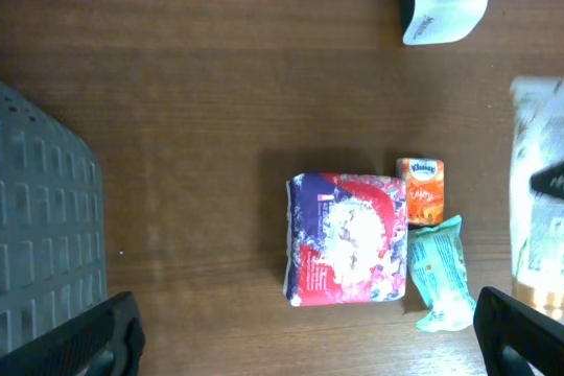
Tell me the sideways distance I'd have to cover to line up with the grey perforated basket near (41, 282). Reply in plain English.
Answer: I need to move sideways to line up with the grey perforated basket near (41, 282), and the move is 186 millimeters left.
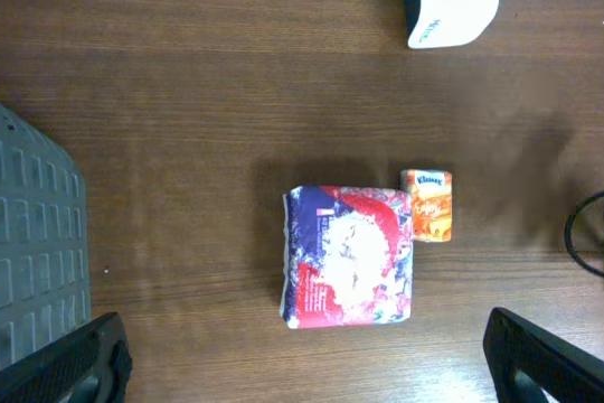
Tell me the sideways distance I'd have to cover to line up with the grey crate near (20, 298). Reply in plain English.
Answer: I need to move sideways to line up with the grey crate near (20, 298), and the move is 184 millimeters left.
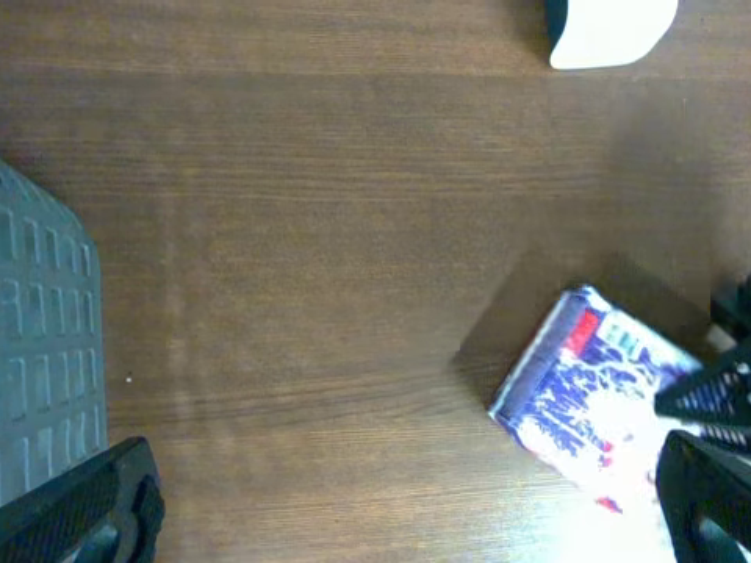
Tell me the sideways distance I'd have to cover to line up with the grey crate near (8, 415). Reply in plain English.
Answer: I need to move sideways to line up with the grey crate near (8, 415), and the move is 183 millimeters left.
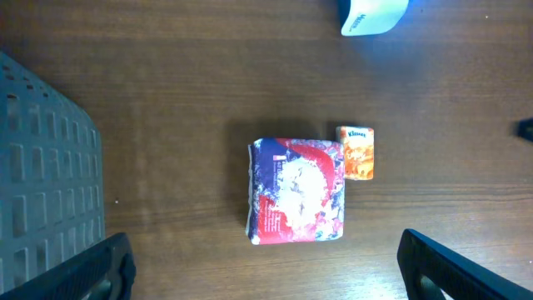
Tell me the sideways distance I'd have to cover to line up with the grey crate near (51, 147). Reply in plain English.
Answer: I need to move sideways to line up with the grey crate near (51, 147), and the move is 195 millimeters left.
